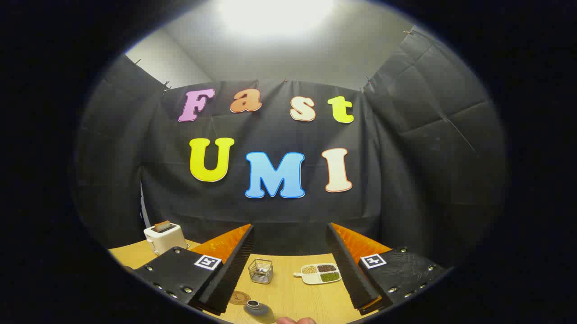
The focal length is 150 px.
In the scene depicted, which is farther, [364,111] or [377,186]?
[364,111]

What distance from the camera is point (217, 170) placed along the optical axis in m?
0.799

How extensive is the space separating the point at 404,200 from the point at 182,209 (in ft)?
4.284

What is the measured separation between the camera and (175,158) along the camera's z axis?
0.788m

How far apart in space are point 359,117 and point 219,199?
111.0 cm

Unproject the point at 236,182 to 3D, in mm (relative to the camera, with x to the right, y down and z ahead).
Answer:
(-312, 95, 797)

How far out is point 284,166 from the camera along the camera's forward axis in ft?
2.720

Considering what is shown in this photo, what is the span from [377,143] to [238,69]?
195.9 centimetres

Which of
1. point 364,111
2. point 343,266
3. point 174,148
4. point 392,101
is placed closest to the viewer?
point 343,266

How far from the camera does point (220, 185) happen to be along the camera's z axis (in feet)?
2.577

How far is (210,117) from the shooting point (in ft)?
2.826

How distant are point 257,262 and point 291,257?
174 mm

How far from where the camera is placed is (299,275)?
0.414 m

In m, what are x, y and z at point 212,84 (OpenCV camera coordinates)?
(-0.662, -0.803, 0.921)

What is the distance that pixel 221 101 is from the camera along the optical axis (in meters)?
0.891

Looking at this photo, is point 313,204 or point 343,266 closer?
point 343,266

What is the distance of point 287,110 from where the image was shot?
91.3 centimetres

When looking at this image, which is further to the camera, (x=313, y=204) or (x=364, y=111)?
(x=364, y=111)

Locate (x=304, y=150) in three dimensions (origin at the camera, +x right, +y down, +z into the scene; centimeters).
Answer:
(7.5, -11.5, 86.3)

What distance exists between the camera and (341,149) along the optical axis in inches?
33.83

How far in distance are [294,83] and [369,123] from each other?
664mm

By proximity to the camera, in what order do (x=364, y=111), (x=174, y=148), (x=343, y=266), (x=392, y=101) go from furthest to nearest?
1. (x=364, y=111)
2. (x=174, y=148)
3. (x=392, y=101)
4. (x=343, y=266)

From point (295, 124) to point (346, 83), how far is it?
1148mm
